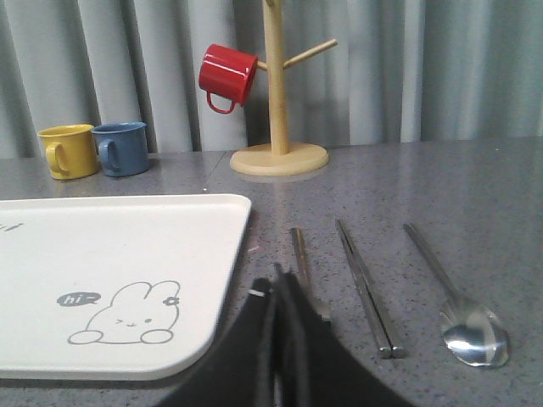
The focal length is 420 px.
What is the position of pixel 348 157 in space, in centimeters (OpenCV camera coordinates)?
(12.1, -5.6, 63.9)

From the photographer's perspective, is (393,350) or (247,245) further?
(247,245)

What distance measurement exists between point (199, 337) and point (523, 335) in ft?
0.64

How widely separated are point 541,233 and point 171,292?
31.9 cm

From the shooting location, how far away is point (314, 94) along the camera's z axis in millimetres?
696

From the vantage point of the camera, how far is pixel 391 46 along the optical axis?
65.8 cm

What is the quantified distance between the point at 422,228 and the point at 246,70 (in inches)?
12.56

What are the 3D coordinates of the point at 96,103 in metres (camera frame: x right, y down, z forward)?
(-0.302, -0.159, 0.736)

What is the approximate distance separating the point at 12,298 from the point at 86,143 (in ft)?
1.10

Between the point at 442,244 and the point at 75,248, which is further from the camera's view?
the point at 75,248

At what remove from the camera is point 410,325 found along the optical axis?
0.27 m

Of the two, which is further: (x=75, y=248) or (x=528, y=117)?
(x=528, y=117)

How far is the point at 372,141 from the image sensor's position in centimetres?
69.9

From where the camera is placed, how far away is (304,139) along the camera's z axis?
720mm

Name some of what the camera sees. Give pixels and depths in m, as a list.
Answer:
- spoon (462, 318): 0.266 m
- chopsticks (366, 284): 0.308 m
- red mug (227, 76): 0.572 m
- fork (303, 264): 0.342 m

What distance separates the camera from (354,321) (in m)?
0.27

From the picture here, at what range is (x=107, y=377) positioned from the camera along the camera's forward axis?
0.747ft

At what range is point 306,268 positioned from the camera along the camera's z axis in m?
0.34
